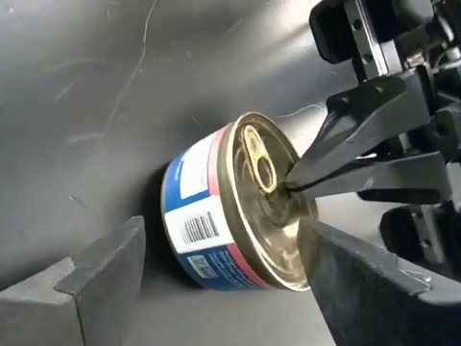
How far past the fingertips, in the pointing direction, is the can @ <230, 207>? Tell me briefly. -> Looking down the gripper's axis, the fingertips are behind the can @ <230, 207> by 14 mm.
